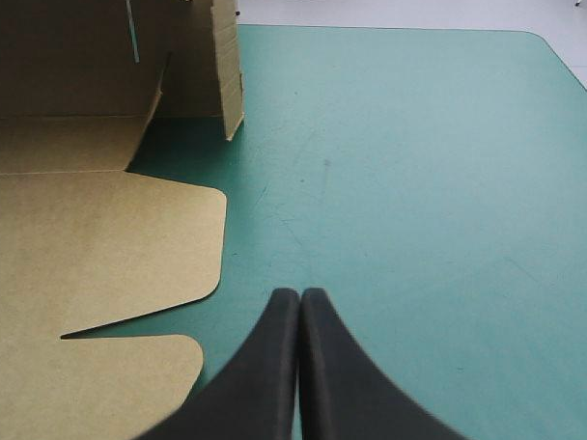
> Does this frame include the teal-green cover? Return a boolean.
true
> Checking: how far is pixel (x=197, y=409) from my camera right now? No need to be exact.
around 3 in
> Checking: how far is pixel (x=271, y=284) from my camera right now? No need to be exact.
around 14 in
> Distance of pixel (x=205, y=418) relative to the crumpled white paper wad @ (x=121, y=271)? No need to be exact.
I can't tell, because I don't see any crumpled white paper wad.
